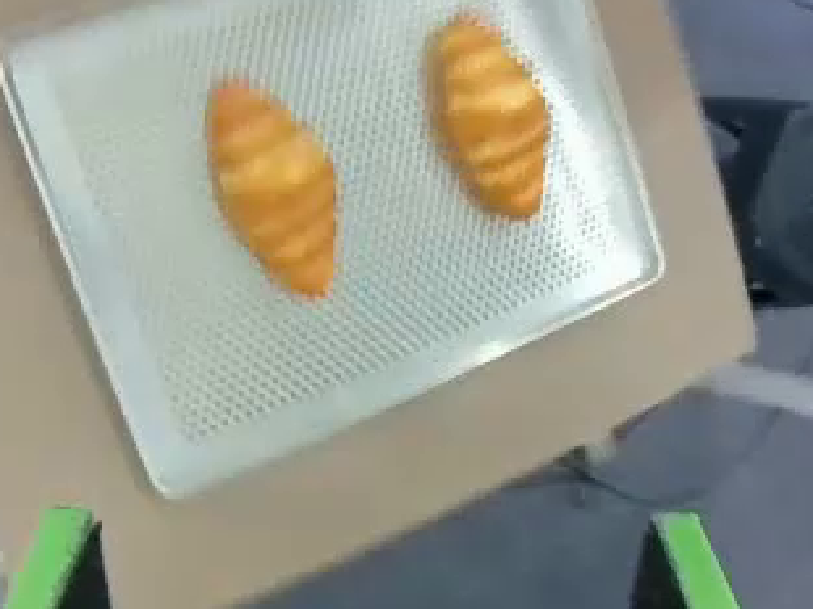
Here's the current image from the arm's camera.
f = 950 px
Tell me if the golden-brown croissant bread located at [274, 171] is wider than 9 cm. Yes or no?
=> no
